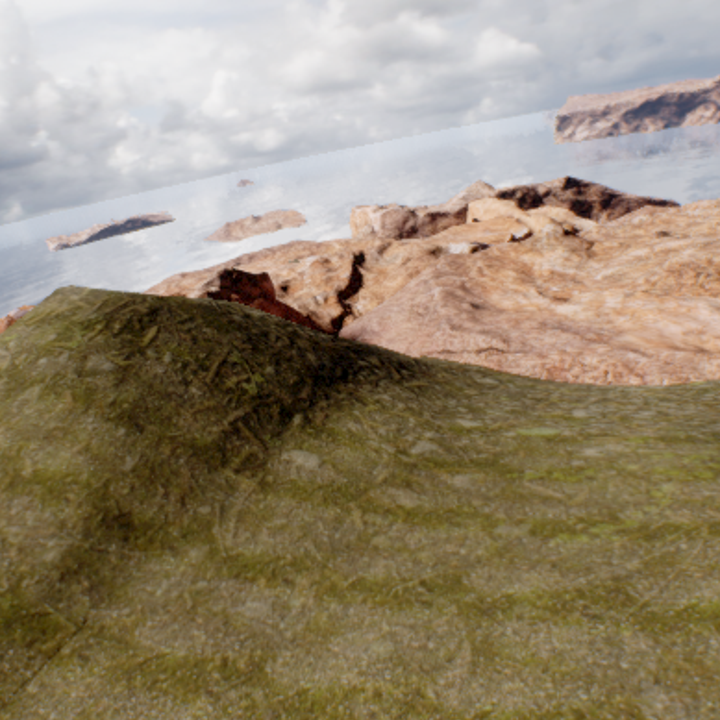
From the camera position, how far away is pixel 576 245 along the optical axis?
188 feet

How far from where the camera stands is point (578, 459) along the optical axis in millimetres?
18374

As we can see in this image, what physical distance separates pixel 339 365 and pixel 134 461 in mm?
10064

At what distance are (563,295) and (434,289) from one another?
9.78 metres

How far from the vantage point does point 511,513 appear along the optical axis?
51.2 ft

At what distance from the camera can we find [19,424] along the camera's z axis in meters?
17.3

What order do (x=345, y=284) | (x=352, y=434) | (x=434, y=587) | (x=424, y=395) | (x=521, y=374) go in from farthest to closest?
(x=345, y=284)
(x=521, y=374)
(x=424, y=395)
(x=352, y=434)
(x=434, y=587)

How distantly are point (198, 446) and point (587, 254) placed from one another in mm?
48129

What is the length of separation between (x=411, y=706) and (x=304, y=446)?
364 inches

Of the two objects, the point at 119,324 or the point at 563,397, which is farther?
the point at 563,397

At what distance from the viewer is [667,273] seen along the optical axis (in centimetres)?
4382

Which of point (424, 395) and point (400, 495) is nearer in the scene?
point (400, 495)

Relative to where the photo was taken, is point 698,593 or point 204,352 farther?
point 204,352

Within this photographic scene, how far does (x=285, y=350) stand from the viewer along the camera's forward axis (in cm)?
2328

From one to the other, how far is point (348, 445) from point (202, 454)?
4501mm

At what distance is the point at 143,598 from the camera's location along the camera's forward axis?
13243mm

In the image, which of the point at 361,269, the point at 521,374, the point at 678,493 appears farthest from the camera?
the point at 361,269

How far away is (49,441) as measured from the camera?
1667cm

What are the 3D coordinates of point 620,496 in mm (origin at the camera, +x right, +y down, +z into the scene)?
(6232, 3195, 15657)

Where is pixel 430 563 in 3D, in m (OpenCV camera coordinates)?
(1.45, 4.34, 13.86)

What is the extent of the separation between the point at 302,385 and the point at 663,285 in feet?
106

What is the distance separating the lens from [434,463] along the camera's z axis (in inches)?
737

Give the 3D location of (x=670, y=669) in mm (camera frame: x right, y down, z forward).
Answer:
(4493, 4442, 9912)
